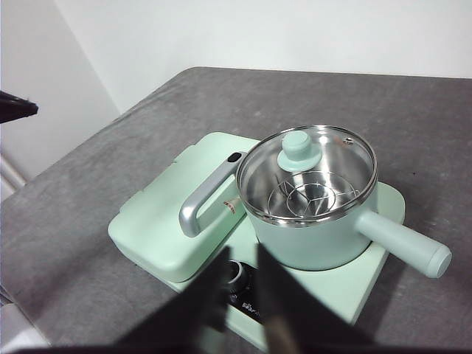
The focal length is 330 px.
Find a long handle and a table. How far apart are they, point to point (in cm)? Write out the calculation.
Long handle: pixel (402, 240), depth ≈ 30.6 cm
Table: pixel (88, 192), depth ≈ 72.4 cm
Offset across the image ≈ 47.9 cm
Depth offset = 72.4 − 30.6 = 41.8 cm
Straight-line distance = √(offset across the image² + depth offset²) = √(47.9² + 41.8²) = 63.6 cm
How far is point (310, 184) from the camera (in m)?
0.39
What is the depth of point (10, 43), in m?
1.24
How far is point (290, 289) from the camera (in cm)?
8.8
